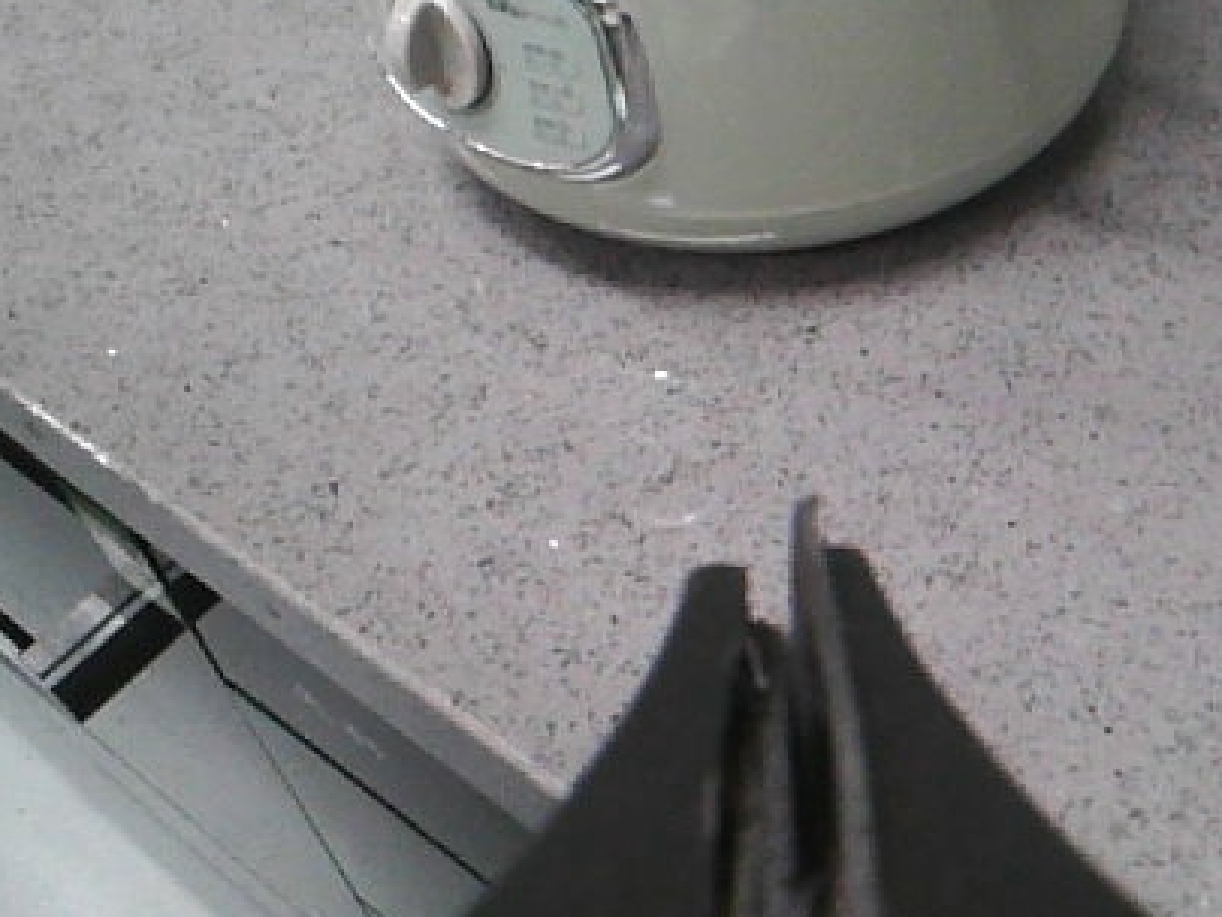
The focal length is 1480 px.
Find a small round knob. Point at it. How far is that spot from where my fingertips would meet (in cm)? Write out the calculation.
Where the fingertips would meet: pixel (792, 673), depth ≈ 11.7 cm
Small round knob: pixel (439, 67), depth ≈ 41.5 cm
Ahead = object depth - fingertip depth = 41.5 - 11.7 = 29.8 cm
Right of the fingertips ≈ -9.1 cm
Down from the fingertips ≈ -8.7 cm
Total distance = sqrt(ahead^2 + right^2 + down^2) = sqrt(29.8^2 + (-9.1)^2 + (-8.7)^2) = 32.4 cm
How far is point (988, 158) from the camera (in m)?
0.436
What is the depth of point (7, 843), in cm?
114.9
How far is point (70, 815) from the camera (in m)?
1.160
